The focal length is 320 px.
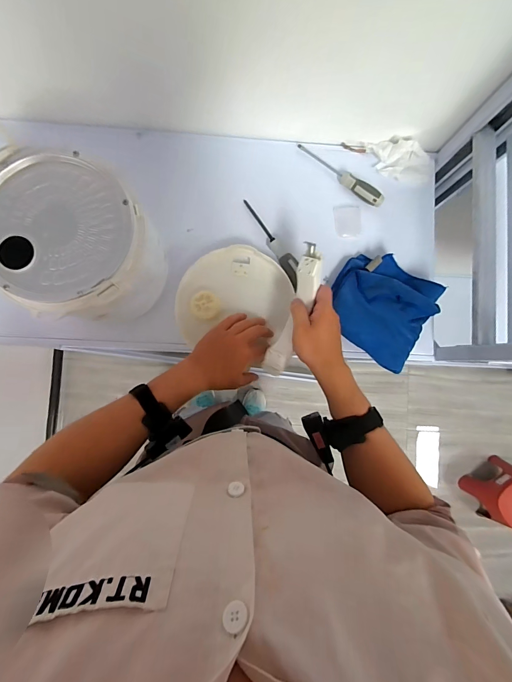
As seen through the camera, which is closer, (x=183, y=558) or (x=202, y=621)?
(x=202, y=621)

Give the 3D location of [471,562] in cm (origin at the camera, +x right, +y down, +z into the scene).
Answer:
(22.7, 23.3, 34.1)

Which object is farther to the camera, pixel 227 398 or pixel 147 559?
pixel 227 398

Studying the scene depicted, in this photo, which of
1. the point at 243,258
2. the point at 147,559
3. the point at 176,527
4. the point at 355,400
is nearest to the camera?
the point at 147,559

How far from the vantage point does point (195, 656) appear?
6.92 inches

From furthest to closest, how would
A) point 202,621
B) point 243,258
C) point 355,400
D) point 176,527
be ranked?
point 243,258 > point 355,400 > point 176,527 > point 202,621

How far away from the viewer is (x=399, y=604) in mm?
224

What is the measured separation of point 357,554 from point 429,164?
27.05 inches

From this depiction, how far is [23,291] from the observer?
387 millimetres

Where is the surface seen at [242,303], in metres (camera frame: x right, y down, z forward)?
(-0.025, -0.068, 0.587)

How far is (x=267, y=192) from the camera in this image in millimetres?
607

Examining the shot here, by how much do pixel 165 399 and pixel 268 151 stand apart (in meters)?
0.492

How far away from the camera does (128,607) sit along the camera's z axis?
192 millimetres

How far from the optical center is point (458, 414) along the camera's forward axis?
5.322 ft

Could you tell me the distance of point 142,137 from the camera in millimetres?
600

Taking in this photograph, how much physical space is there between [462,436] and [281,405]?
924 millimetres

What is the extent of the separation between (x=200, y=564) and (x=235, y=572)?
0.024m

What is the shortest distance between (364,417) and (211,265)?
0.352 m

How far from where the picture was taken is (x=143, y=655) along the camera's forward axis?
175mm

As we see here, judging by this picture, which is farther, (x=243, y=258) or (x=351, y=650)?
(x=243, y=258)

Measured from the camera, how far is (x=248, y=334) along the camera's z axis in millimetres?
528

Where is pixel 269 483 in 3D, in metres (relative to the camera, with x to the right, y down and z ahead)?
(0.014, 0.144, 0.327)

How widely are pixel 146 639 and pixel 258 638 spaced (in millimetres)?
62
